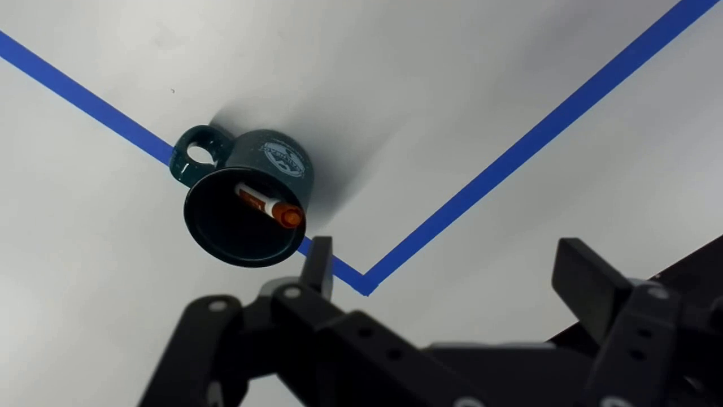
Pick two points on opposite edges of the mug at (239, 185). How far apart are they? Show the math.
Real span ~ 12.3 cm
Opposite edges: (235, 264), (243, 134)
Span in the image = sqrt((243 - 235)**2 + (264 - 134)**2) = 130 px
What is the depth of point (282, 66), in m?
0.378
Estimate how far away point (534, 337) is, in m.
0.554
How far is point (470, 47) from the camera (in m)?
0.365
